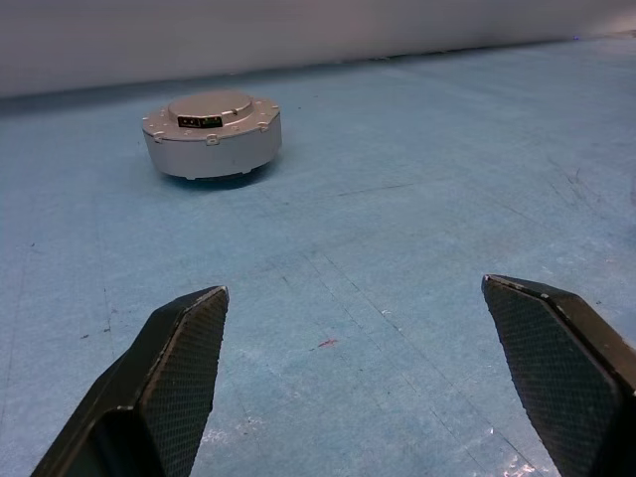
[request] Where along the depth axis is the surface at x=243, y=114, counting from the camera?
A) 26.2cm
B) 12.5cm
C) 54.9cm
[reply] A)
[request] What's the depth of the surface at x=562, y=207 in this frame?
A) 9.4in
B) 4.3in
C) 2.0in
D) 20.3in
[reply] A)
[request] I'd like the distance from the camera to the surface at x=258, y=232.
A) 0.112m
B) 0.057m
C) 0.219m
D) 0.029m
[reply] C)
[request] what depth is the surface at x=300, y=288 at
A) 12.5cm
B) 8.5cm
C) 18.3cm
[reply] C)
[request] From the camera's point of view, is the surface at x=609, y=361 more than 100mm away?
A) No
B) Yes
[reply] A)
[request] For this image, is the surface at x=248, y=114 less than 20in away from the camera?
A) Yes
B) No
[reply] A)
